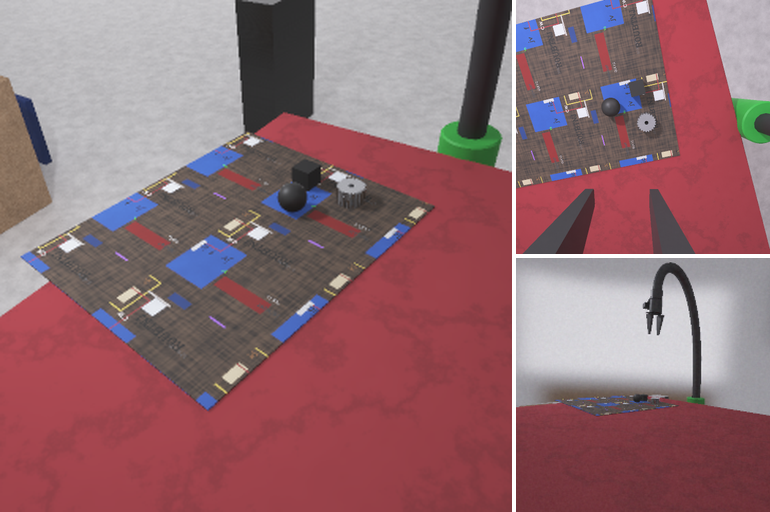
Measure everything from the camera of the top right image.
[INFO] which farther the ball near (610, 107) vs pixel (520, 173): pixel (520, 173)
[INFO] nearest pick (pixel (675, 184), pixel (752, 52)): pixel (675, 184)
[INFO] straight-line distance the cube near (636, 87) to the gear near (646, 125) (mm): 79
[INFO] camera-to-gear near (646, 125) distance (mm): 411
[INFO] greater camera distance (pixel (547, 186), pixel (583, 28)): pixel (547, 186)
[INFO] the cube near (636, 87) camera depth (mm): 391
